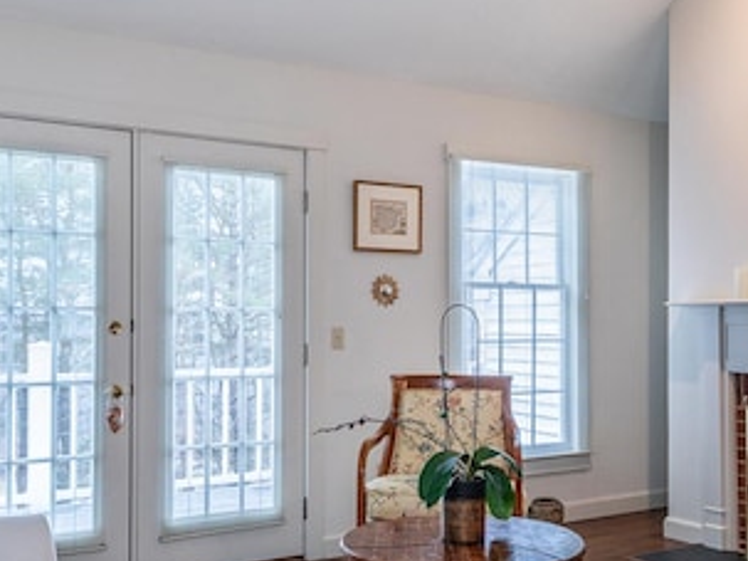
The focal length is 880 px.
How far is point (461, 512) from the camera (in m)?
2.504
